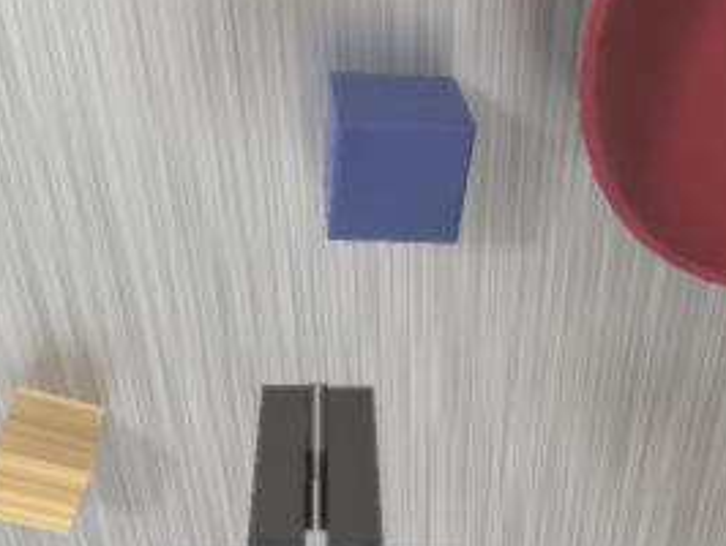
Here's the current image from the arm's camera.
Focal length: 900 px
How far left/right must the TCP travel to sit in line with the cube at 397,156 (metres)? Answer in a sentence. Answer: Laterally, the cube at 397,156 lies away from the gripper tips by 0.018 metres right.
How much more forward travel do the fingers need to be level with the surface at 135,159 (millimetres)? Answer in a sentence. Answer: The axial distance from the jaws to the surface at 135,159 is 91 millimetres.
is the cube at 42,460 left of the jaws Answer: yes
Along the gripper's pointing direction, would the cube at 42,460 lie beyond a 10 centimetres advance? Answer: no
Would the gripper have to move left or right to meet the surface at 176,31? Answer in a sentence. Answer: To reach the surface at 176,31, the hand has to go left.
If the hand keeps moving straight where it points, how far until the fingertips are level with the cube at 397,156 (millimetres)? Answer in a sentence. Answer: The along-axis distance from the fingertips to the cube at 397,156 works out to 63 millimetres.
